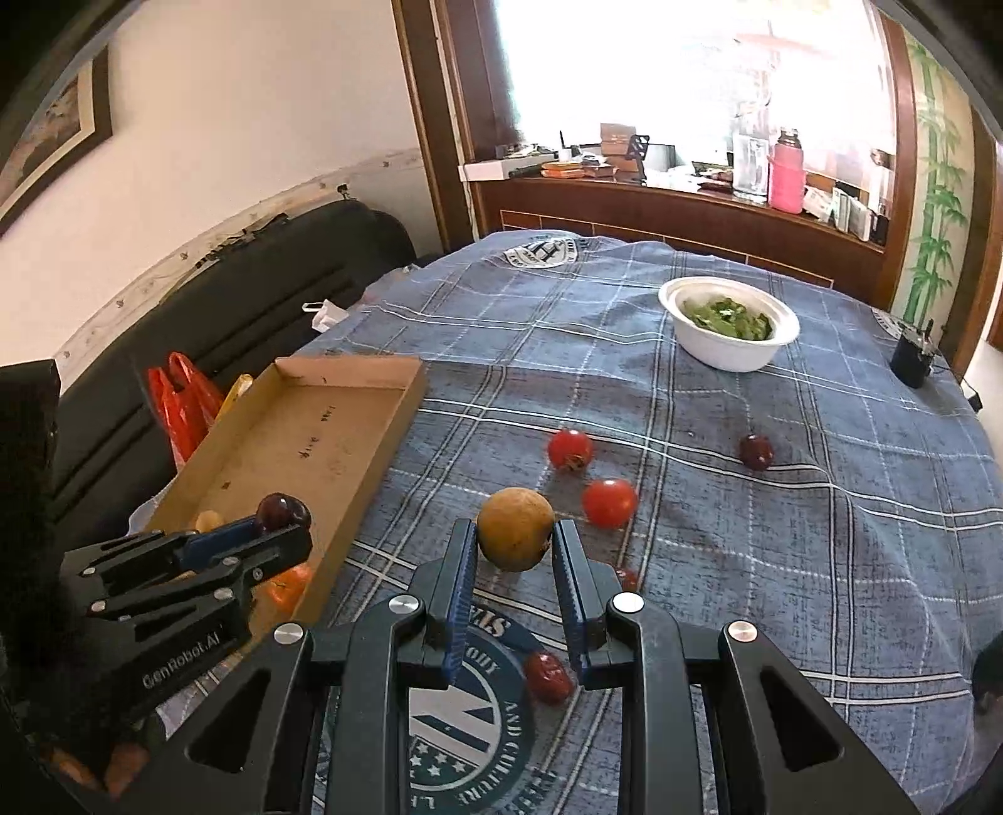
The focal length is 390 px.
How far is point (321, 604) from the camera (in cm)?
21.1
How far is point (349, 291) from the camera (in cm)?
114.0
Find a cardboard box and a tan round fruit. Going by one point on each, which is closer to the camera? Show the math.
Cardboard box: pixel (318, 428), depth ≈ 34.3 cm
Tan round fruit: pixel (517, 516), depth ≈ 11.3 cm
Depths: 11.3 < 34.3
Closer: tan round fruit
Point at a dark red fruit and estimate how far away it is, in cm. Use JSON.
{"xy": [548, 680], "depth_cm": 16.3}
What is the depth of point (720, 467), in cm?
25.7
